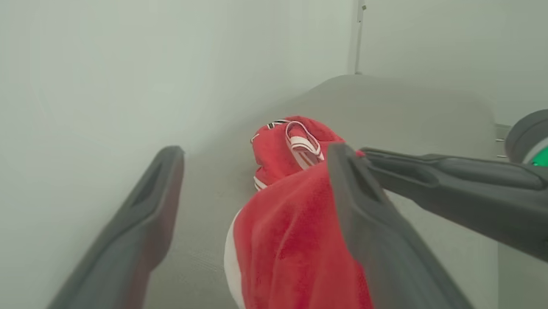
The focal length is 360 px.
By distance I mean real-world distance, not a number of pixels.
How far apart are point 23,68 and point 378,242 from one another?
0.61m

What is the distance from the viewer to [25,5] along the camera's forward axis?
493 millimetres

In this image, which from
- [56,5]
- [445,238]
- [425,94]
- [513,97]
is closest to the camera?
[445,238]

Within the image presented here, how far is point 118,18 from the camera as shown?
0.63 metres

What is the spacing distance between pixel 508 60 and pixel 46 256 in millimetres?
1722

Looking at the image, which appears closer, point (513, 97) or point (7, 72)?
point (7, 72)

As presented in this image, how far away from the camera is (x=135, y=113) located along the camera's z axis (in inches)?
28.84

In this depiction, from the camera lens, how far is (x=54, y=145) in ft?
1.96

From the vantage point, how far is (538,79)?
1.45 meters

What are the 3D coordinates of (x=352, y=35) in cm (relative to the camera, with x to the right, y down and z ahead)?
(40.1, -60.6, 179.2)

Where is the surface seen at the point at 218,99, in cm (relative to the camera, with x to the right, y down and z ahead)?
(-14.9, -15.2, 96.9)

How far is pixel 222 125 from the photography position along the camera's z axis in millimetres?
1014

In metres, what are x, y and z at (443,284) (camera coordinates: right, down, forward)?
(0.030, 0.023, 0.065)

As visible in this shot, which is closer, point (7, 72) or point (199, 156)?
point (7, 72)

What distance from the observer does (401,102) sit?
97.1 centimetres

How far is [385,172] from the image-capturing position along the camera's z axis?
5.95 inches

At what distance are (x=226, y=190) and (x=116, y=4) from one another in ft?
1.28

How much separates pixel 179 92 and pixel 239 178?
1.069 ft

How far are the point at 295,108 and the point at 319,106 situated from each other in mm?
63

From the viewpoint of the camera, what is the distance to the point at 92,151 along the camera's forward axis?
0.67 metres

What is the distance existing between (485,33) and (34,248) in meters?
1.71

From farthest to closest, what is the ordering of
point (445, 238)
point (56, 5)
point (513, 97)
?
point (513, 97) → point (56, 5) → point (445, 238)

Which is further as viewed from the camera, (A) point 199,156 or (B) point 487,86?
(B) point 487,86
